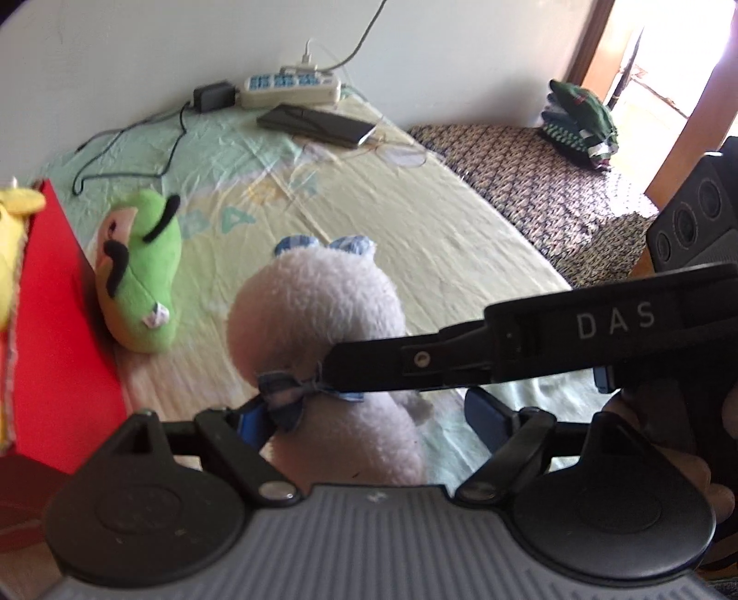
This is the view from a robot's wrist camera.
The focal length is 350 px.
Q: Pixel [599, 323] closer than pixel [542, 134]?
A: Yes
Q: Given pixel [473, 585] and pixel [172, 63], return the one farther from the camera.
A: pixel [172, 63]
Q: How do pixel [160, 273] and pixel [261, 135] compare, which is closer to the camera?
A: pixel [160, 273]
